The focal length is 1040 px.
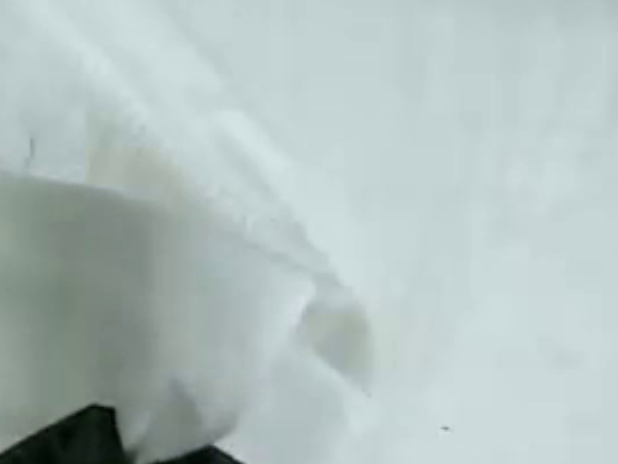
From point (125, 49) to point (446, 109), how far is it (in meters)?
0.065

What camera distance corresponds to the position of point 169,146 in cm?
20.2

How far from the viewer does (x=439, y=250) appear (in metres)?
0.222

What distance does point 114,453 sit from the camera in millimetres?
129

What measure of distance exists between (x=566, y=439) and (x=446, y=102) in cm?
8.1

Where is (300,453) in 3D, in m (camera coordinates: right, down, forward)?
(-0.002, 0.049, 0.229)

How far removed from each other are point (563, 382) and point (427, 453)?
33 mm

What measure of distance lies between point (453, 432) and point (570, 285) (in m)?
0.041

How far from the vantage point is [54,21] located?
19.1 centimetres

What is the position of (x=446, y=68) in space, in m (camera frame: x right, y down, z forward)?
(0.027, -0.032, 0.212)

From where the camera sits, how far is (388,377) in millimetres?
229

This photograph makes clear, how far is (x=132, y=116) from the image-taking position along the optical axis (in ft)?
0.654

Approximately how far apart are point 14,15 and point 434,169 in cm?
8.8

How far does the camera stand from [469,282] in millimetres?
225

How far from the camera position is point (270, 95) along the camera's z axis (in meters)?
0.210

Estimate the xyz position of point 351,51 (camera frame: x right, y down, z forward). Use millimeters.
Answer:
(8, -35, 209)

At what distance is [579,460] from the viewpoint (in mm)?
239
